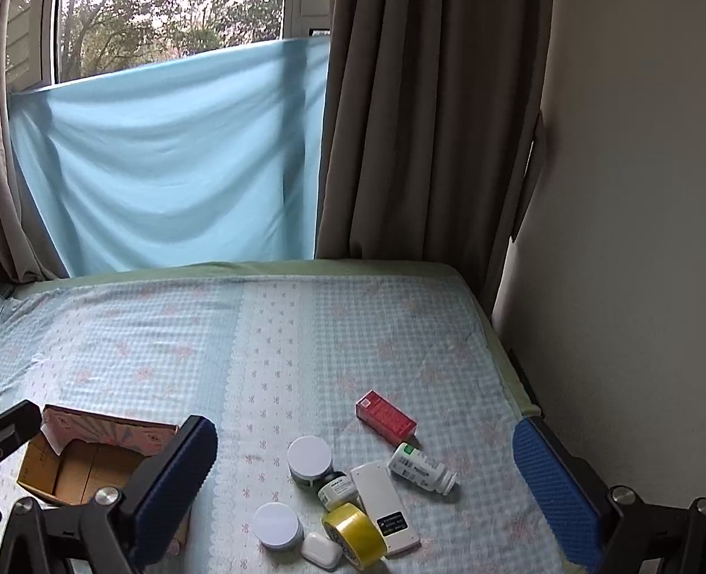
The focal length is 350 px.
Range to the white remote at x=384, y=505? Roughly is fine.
roughly 46 cm
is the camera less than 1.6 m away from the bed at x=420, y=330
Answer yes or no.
yes
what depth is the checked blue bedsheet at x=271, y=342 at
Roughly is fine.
roughly 74 cm
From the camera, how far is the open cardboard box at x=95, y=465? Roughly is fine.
roughly 46 cm
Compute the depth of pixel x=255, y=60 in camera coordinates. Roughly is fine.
roughly 86 cm
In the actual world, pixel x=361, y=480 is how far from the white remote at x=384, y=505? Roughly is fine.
roughly 6 cm
